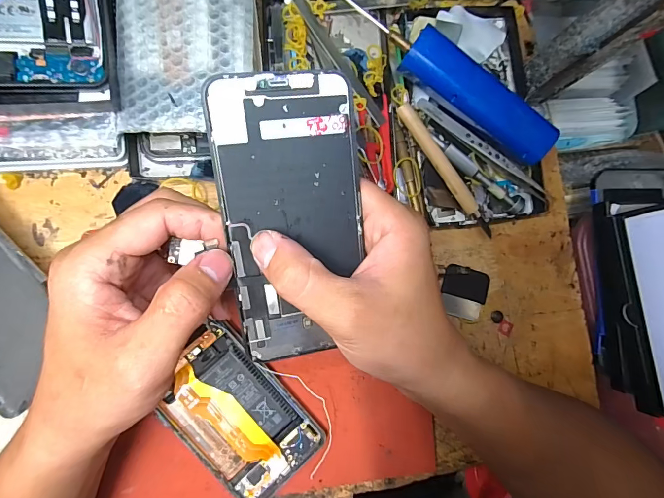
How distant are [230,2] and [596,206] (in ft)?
1.126

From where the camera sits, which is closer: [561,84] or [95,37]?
[95,37]

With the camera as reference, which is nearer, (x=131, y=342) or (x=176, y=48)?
(x=131, y=342)

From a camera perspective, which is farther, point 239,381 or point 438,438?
point 438,438

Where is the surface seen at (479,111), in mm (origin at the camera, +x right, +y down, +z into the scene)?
(110, -103, 277)

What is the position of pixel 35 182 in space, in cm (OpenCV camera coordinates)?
(-21.1, -4.7, 26.8)

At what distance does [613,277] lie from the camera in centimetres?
31.6

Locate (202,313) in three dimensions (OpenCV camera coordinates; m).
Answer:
(-0.057, 0.028, 0.164)

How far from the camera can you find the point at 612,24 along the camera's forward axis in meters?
0.228

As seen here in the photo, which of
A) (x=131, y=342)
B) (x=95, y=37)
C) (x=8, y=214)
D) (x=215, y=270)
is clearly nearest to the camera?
(x=131, y=342)

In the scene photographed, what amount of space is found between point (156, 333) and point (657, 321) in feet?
1.296

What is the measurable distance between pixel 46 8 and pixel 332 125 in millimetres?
194

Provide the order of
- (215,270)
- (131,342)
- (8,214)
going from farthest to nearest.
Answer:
(8,214), (215,270), (131,342)

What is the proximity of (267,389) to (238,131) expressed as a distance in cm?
18.4

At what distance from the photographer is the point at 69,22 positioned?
0.229 metres

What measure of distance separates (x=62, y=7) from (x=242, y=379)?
10.35 inches

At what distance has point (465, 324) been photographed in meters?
0.307

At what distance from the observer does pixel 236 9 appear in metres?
0.243

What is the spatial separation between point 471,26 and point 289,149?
0.752ft

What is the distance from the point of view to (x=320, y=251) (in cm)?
19.6

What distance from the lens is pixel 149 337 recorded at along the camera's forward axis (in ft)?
0.509

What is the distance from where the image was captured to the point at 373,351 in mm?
177

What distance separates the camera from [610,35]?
229 mm
